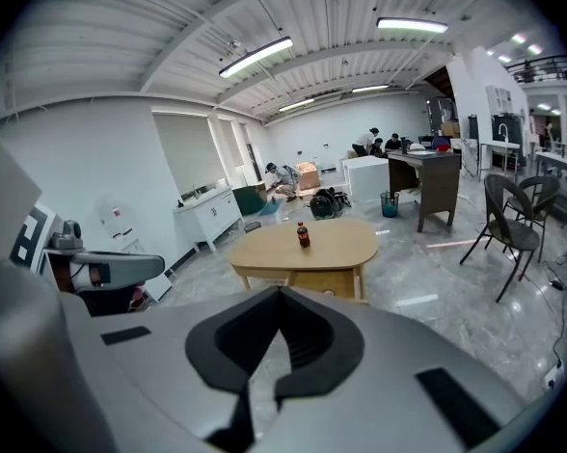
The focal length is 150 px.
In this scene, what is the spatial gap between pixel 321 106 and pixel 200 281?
590.1 cm

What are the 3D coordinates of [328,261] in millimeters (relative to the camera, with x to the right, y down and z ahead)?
(224, 178, 708)

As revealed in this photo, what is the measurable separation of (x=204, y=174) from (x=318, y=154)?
414.2cm

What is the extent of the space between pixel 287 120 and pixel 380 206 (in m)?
4.807

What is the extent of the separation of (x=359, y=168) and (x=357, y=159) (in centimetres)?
102.4

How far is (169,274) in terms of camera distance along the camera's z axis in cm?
179.1

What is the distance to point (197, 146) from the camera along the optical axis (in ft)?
8.327

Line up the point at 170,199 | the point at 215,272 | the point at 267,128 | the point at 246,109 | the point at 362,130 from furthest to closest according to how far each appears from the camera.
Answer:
the point at 267,128 → the point at 362,130 → the point at 246,109 → the point at 170,199 → the point at 215,272

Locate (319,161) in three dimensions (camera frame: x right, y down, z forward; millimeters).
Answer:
(1400, -2496, 5207)

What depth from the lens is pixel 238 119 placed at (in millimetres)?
3751

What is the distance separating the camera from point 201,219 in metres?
1.926

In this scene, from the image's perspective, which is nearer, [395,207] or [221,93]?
[395,207]

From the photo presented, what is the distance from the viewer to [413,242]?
1.149 metres

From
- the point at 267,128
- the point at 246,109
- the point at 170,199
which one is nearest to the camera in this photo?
the point at 170,199

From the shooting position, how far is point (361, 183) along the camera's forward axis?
2156 mm

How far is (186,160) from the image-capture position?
91.27 inches

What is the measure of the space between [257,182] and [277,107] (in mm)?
2835

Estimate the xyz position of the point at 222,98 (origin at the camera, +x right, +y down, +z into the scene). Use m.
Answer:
(-1.420, -2.934, 2.517)

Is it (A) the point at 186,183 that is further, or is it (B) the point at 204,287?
(A) the point at 186,183

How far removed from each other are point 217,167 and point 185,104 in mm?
1555

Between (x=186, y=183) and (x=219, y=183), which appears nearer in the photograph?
(x=186, y=183)

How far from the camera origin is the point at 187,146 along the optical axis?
2318mm

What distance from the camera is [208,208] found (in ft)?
6.779
